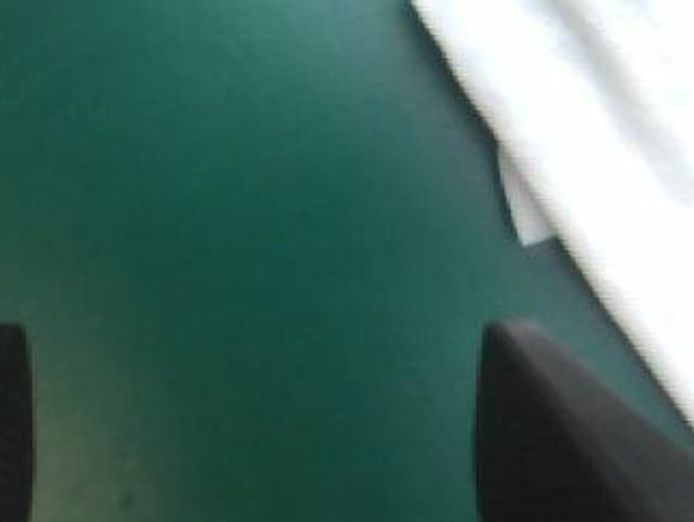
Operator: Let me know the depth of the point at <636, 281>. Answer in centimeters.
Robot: 23.9 centimeters
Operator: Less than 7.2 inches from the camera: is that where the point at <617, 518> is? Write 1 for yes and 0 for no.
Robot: 1
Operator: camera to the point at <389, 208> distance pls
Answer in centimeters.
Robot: 24.6 centimeters
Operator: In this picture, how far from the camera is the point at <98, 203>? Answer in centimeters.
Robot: 24.8 centimeters
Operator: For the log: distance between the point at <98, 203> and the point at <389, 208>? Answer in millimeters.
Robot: 68 millimeters
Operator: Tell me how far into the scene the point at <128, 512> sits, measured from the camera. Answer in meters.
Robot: 0.256 meters
